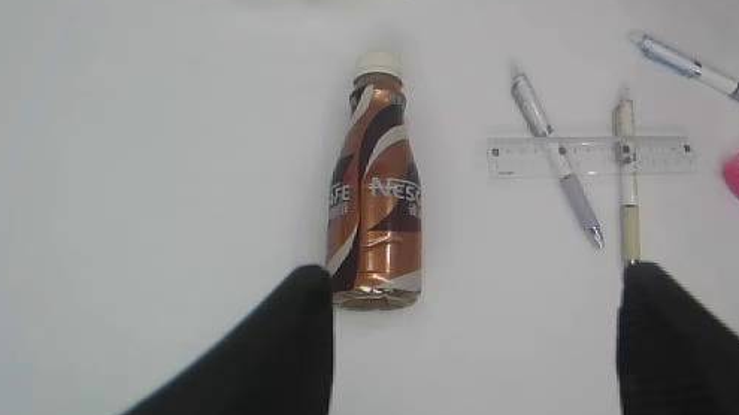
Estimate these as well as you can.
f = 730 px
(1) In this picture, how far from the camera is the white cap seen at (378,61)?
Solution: Its depth is about 48.3 cm.
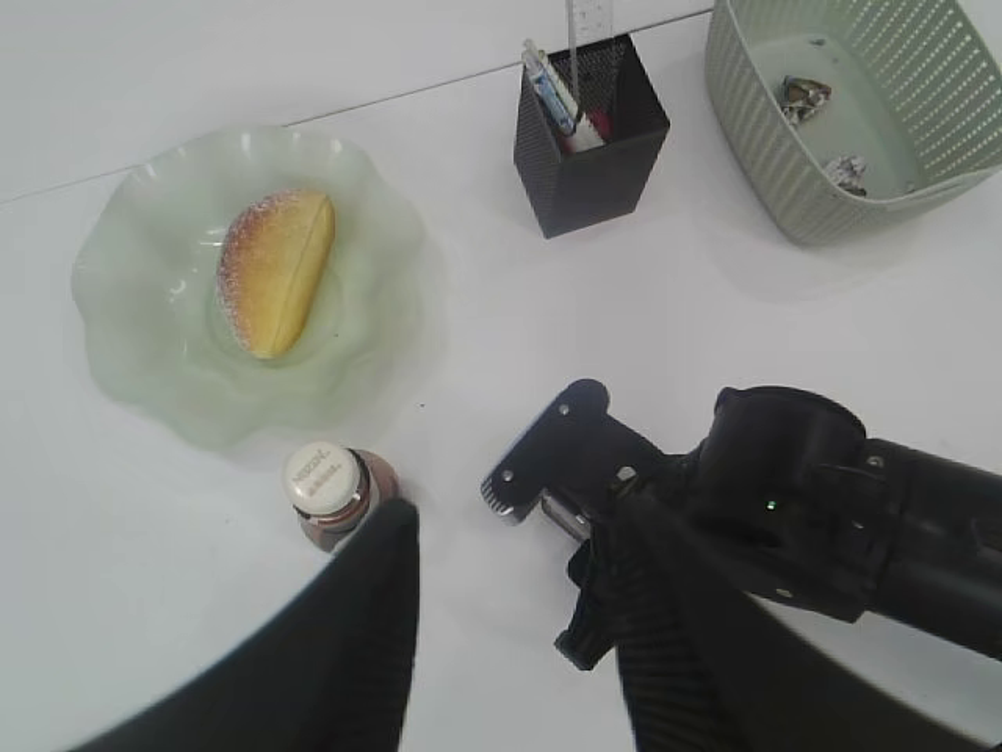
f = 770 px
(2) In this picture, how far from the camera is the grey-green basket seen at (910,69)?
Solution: Its depth is about 57.6 cm.
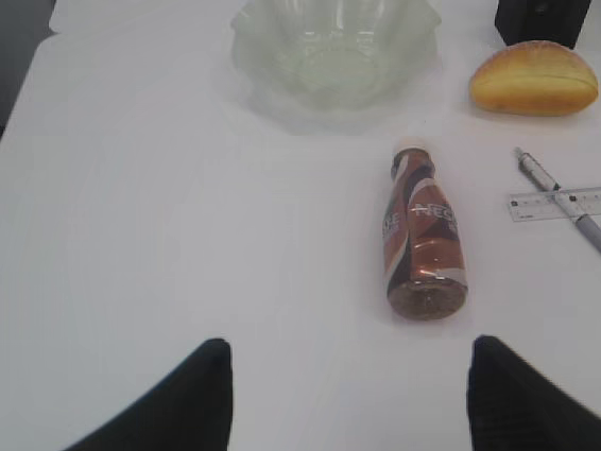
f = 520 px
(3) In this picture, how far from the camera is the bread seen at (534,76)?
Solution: Its depth is about 48.5 cm.
